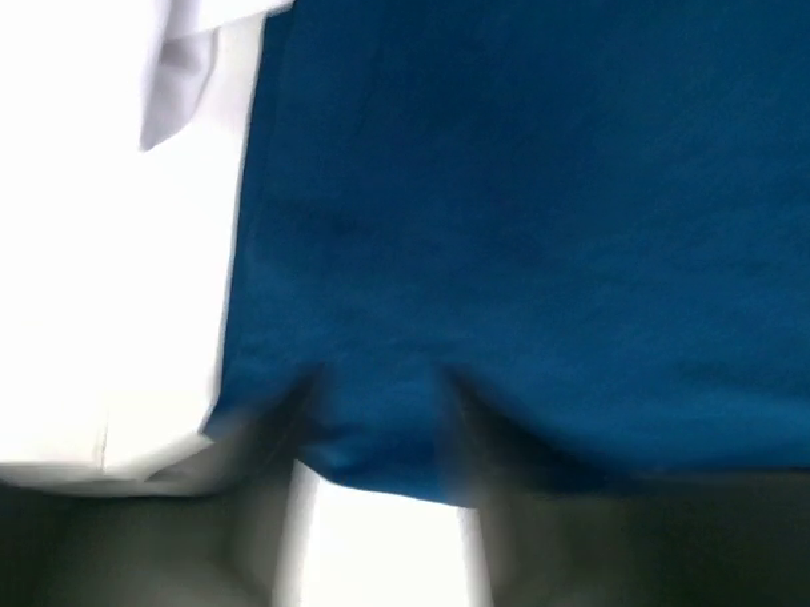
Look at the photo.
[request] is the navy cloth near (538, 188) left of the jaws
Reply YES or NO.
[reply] NO
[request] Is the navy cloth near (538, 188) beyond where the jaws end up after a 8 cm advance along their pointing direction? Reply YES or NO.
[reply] NO
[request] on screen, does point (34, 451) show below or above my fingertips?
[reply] below
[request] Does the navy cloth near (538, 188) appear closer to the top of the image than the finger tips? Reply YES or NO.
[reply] YES
